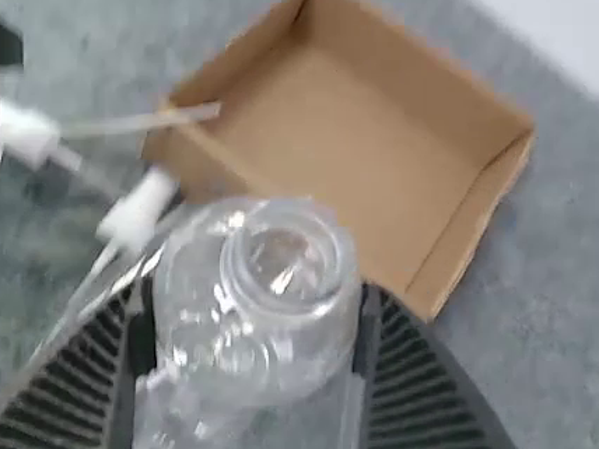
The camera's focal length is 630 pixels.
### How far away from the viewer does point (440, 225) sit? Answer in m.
0.389 metres

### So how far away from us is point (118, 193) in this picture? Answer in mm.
309 millimetres

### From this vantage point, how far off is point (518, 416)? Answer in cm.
34.6 centimetres

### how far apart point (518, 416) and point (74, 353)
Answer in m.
0.294 metres

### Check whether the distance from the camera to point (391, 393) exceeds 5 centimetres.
yes

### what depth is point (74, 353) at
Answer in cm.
10.3 centimetres

